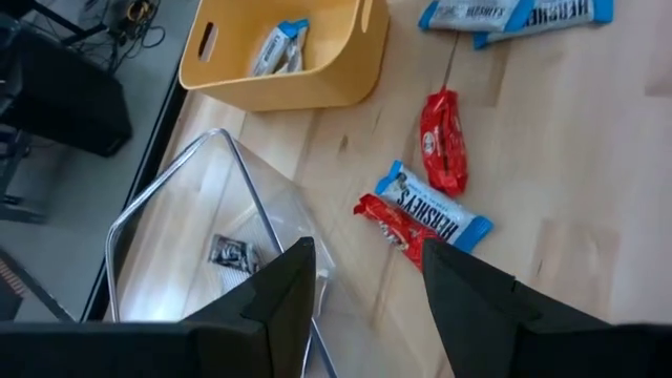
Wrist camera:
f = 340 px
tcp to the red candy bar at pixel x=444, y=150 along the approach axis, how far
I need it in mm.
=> 158 mm
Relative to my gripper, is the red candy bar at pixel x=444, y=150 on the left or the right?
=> right
